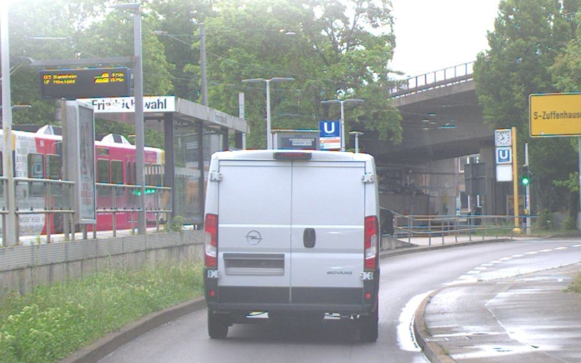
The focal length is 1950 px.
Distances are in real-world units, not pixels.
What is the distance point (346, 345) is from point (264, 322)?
100cm

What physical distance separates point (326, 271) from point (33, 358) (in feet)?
19.8

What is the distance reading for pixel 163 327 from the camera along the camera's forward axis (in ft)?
78.6

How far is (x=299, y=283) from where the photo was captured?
71.4ft

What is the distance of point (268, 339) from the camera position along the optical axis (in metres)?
23.1

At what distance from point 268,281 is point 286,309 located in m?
0.37

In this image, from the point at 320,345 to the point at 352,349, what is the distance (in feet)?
1.77

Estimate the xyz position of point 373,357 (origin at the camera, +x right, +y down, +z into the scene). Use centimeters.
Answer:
(87, 184, 2056)

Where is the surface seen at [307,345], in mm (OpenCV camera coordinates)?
(197, 1852, 22181)

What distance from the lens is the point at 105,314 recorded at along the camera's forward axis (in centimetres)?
2140

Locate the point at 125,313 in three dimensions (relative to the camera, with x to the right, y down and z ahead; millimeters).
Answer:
(-1911, 1526, 22676)

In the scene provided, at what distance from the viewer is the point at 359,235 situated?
2168 centimetres

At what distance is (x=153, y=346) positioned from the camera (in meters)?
21.4

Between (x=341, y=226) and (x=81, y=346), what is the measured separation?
4530mm

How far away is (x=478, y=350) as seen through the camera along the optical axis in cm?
1961

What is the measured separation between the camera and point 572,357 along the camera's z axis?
719 inches

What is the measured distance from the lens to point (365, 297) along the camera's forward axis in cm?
2162
